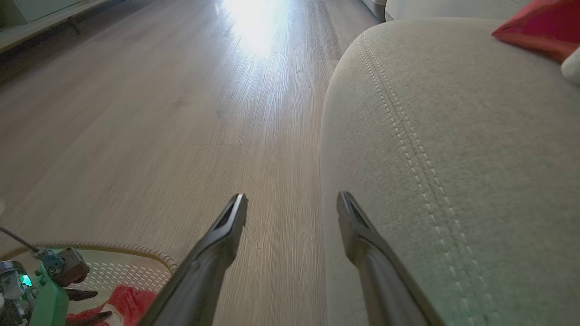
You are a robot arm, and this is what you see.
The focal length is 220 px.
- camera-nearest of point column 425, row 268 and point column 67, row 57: point column 425, row 268
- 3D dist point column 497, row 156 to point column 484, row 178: 0.7 in
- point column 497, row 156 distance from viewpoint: 4.6 in
